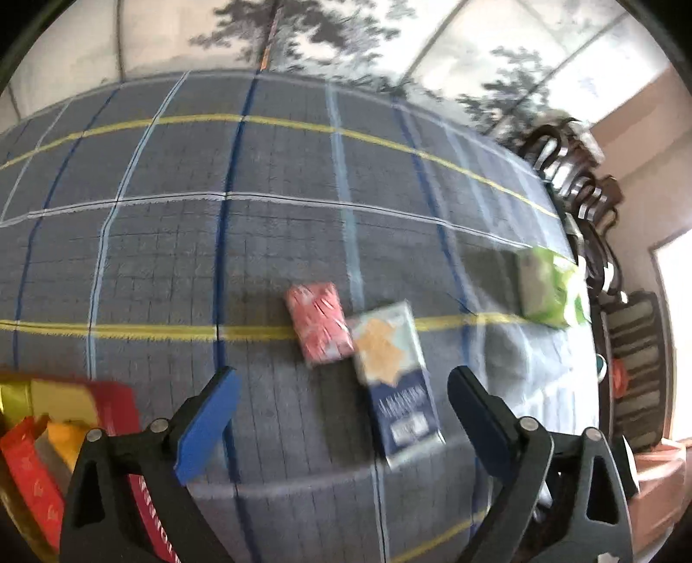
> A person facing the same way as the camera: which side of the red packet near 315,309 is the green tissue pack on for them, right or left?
right
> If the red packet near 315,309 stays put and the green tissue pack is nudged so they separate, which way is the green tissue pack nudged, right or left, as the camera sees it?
right
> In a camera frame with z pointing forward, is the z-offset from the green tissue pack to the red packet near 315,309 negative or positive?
negative
